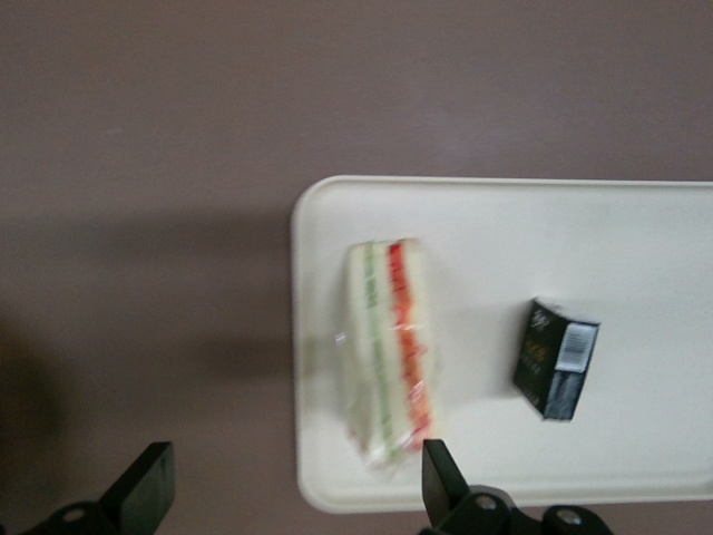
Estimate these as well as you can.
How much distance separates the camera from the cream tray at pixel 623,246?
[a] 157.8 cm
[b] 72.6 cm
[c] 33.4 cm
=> c
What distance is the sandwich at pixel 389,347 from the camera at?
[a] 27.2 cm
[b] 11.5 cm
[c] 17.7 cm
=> a
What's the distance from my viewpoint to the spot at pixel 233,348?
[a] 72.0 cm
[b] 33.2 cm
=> b
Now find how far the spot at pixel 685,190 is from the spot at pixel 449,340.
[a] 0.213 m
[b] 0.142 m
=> a
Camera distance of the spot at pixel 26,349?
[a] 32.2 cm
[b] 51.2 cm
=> a
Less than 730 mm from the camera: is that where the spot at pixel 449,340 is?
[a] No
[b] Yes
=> b
